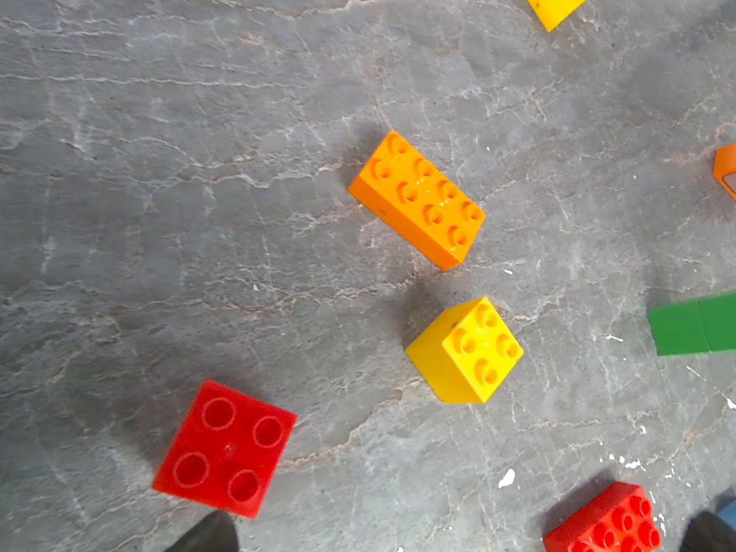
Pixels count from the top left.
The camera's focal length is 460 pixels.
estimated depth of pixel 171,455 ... 15 cm
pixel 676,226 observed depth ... 32 cm
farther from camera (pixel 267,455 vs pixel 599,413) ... Pixel 599,413
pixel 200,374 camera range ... 20 cm
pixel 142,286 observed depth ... 19 cm
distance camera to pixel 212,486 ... 15 cm
